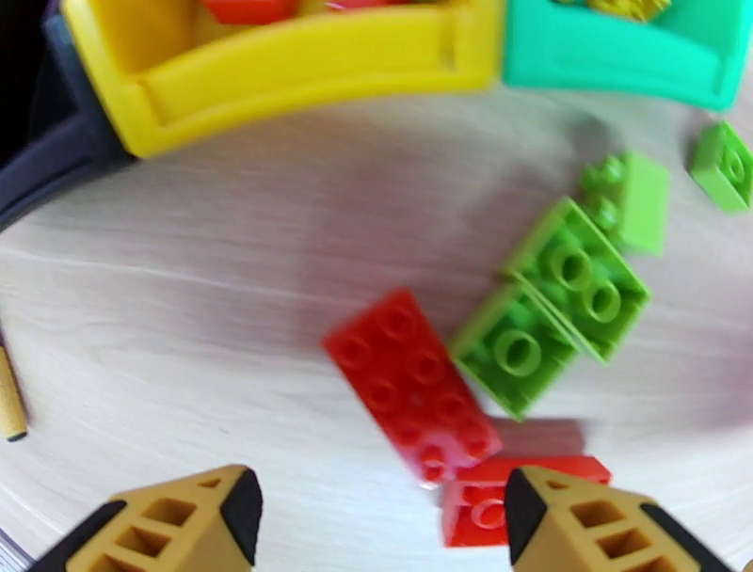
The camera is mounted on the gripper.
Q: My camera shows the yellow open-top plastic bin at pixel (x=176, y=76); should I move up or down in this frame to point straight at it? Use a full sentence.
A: Judging by the wrist camera, the tool tip reaches alignment with the yellow open-top plastic bin at pixel (x=176, y=76) by moving up.
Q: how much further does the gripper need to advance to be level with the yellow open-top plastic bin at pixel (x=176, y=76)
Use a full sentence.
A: Looking down the gripper's axis, the fingertips are behind the yellow open-top plastic bin at pixel (x=176, y=76) by 5.1cm.
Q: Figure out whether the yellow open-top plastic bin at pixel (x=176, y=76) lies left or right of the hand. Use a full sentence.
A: In the photo, the yellow open-top plastic bin at pixel (x=176, y=76) is found to the left of the gripper.
